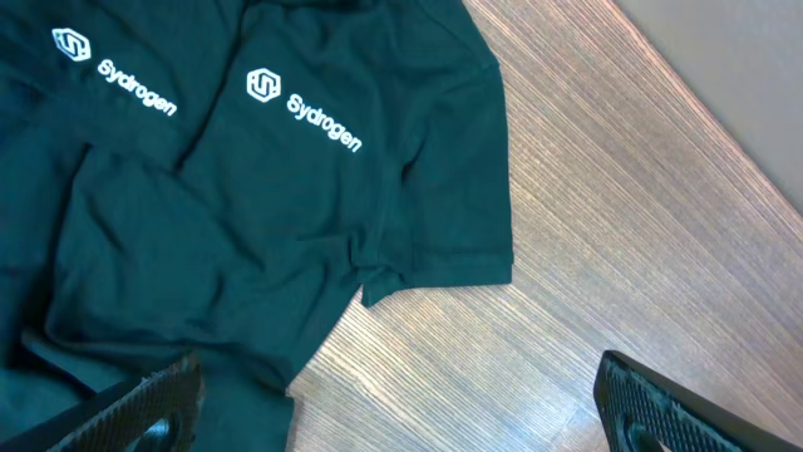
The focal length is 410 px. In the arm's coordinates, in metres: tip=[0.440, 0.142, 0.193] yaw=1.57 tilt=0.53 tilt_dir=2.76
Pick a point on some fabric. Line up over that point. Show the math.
Fabric: at (255, 143)
Spot straight below the gripper: (340, 284)
Error right in the image ~ -0.060 m
Error up in the image ~ 0.097 m
Image right, in the arm's axes = (cos(yaw), sin(yaw)) = (cos(1.57), sin(1.57)) = (0.001, 1.000)
Image up, in the arm's axes = (-sin(yaw), cos(yaw)) = (-1.000, 0.001)
Move = error right * image right + error up * image up = -0.060 * (0.001, 1.000) + 0.097 * (-1.000, 0.001) = (-0.097, -0.060) m
Target = tip + move = (0.440, 0.142) + (-0.097, -0.060) = (0.343, 0.082) m
Distance to move = sqrt((-0.097)**2 + (-0.060)**2) = 0.114 m
Lined up to begin with (within 0.02 m)? 0.114 >= 0.02, so no
